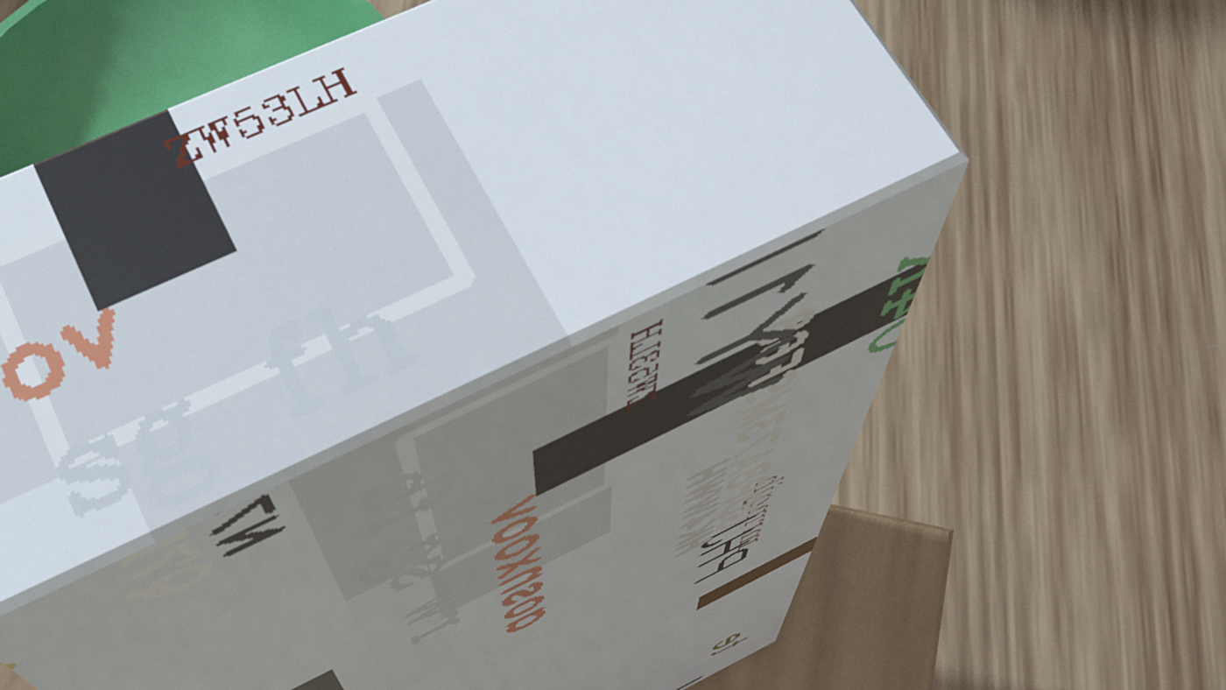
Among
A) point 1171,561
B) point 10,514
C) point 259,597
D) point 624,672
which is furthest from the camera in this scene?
point 1171,561

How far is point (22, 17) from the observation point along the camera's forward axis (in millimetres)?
429

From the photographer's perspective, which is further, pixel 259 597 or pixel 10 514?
pixel 259 597

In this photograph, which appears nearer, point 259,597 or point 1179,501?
point 259,597

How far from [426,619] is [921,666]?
14.4cm

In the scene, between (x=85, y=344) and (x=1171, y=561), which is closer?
(x=85, y=344)

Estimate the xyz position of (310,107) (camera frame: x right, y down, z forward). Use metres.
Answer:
(-0.028, -0.022, 0.151)

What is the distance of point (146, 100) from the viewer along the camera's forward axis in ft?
1.475

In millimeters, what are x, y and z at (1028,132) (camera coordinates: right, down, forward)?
(117, -60, 455)

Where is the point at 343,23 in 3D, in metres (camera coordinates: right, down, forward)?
(-0.073, -0.087, 0.438)

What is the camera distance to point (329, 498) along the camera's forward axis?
0.143 metres

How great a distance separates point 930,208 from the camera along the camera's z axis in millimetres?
156

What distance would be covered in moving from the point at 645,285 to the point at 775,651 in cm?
17.5

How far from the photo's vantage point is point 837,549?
1.027 feet

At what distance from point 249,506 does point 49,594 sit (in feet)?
0.056

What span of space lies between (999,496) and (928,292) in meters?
0.059

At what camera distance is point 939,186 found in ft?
0.500

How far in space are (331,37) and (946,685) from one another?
23.4 centimetres

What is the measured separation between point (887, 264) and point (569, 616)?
0.253 feet

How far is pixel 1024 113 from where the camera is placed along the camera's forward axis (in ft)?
1.503

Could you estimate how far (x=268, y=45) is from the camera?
449 millimetres

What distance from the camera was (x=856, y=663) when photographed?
304 millimetres

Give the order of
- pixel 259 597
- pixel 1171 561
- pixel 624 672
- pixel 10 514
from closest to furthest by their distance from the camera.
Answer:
1. pixel 10 514
2. pixel 259 597
3. pixel 624 672
4. pixel 1171 561
